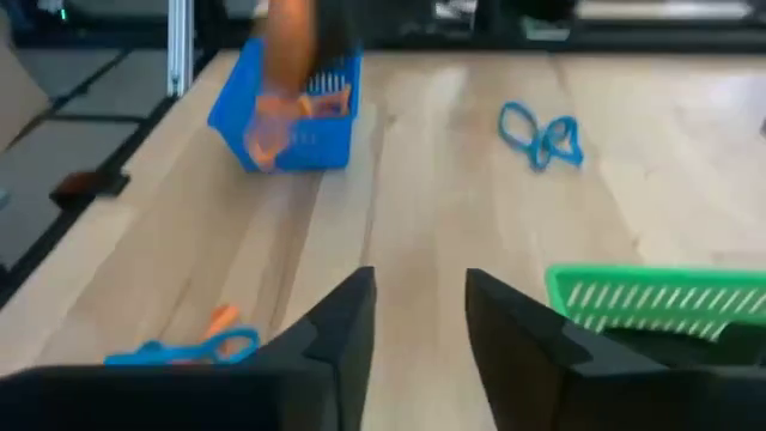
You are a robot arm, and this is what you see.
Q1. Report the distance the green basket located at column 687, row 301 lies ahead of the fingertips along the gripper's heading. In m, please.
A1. 0.073

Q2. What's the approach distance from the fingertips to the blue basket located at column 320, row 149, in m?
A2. 0.216

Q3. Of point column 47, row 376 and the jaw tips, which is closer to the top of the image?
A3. the jaw tips

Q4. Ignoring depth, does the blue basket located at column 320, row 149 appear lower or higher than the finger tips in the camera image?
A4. higher

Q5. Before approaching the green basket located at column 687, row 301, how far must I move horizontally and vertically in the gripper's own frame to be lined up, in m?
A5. 0.144 right; 0.053 down

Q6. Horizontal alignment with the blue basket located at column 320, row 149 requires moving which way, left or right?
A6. left

